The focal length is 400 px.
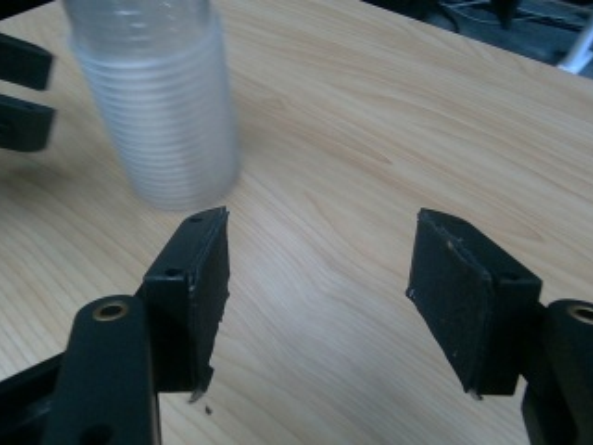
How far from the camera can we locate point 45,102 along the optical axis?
308mm

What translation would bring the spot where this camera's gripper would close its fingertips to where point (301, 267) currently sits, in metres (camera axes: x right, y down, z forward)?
(-0.002, 0.018, 0.105)

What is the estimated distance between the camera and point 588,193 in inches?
10.00

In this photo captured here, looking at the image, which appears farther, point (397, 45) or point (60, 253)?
point (397, 45)

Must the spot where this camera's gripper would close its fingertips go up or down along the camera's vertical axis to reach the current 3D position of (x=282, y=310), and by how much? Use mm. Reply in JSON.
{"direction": "down", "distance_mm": 38}

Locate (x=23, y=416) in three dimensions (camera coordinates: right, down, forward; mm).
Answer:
(-43, 30, 61)

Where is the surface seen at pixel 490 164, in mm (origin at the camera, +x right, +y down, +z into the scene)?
(127, -38, 270)

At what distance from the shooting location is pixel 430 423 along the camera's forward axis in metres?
0.170

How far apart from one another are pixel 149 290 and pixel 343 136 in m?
0.235

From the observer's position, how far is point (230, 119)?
0.224m

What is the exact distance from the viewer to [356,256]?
0.730ft

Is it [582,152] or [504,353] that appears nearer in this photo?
[504,353]

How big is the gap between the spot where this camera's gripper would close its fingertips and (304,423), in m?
0.096

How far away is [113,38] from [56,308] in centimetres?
13.4

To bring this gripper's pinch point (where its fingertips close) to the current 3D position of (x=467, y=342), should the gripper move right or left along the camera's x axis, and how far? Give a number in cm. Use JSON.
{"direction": "right", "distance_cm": 2.8}

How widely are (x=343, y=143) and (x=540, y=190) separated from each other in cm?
12.7

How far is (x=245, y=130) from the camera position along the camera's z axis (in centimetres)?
28.8

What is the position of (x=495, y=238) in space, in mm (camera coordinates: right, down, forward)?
(113, 9, 232)

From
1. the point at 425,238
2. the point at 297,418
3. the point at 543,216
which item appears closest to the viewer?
the point at 425,238

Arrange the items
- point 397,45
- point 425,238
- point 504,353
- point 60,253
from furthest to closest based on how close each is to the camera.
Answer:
point 397,45
point 60,253
point 425,238
point 504,353

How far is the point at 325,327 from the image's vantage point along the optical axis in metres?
0.196

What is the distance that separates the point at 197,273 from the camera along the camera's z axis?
72mm

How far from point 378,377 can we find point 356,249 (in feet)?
0.229

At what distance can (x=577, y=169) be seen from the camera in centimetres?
26.8

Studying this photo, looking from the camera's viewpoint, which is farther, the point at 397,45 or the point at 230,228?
the point at 397,45

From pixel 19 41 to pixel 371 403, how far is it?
267mm

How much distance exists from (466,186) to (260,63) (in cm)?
19.8
